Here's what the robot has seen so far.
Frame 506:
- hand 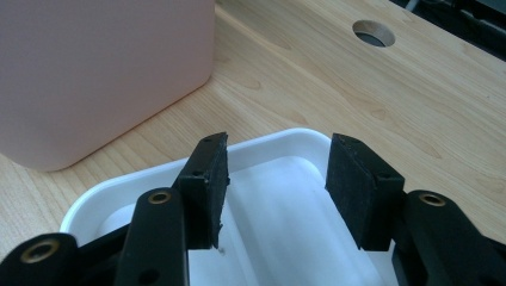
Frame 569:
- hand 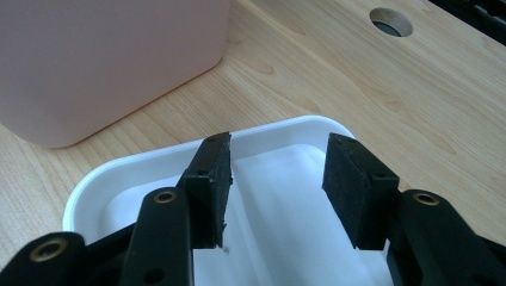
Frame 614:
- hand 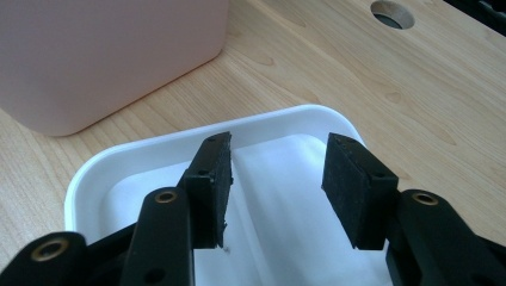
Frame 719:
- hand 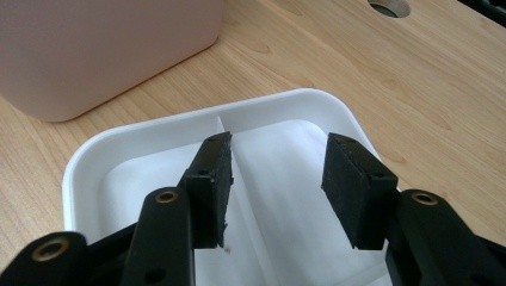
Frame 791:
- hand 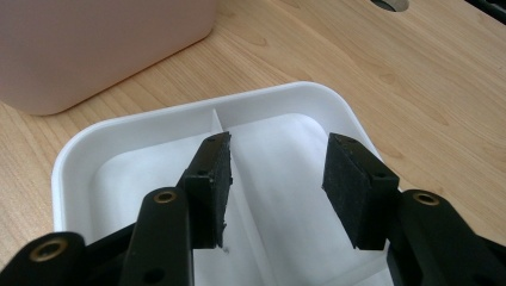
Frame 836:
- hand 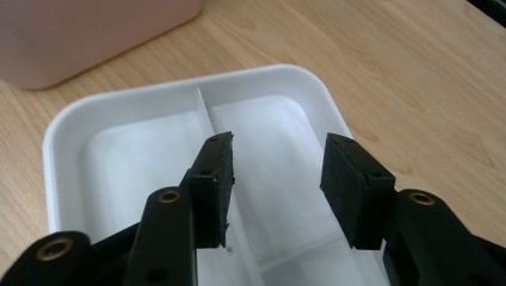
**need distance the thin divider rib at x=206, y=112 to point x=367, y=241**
About 11.5 cm.

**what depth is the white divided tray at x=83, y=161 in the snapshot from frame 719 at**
About 13.0 cm.

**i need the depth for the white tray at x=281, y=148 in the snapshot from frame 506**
About 18.0 cm.

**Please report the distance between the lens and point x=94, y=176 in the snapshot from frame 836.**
About 14.6 cm.

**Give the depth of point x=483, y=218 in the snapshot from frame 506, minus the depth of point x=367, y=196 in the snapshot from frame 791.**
11.2 cm.

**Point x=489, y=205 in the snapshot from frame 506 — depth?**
About 19.1 cm.

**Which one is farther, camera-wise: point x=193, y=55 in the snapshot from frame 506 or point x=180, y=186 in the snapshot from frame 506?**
Point x=193, y=55 in the snapshot from frame 506.

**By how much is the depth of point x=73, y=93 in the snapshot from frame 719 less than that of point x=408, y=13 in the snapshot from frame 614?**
13.8 cm.

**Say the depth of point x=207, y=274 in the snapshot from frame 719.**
About 13.3 cm.

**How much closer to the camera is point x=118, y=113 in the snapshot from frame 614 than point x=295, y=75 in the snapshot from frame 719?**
3.5 cm.

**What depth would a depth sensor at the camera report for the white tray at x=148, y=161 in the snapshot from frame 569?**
About 14.0 cm.

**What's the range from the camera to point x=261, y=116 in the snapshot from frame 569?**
About 19.2 cm.

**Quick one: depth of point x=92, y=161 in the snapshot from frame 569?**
About 15.7 cm.

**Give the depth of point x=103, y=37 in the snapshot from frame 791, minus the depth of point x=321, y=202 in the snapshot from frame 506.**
-3.4 cm.

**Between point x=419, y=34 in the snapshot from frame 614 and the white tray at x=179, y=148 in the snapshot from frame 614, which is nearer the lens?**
The white tray at x=179, y=148 in the snapshot from frame 614.

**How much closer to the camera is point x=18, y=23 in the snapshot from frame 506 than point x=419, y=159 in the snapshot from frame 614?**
9.2 cm.

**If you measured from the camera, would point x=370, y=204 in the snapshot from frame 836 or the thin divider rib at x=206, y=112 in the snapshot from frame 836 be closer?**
Point x=370, y=204 in the snapshot from frame 836.

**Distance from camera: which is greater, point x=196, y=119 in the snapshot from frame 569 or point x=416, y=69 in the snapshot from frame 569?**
Point x=416, y=69 in the snapshot from frame 569.

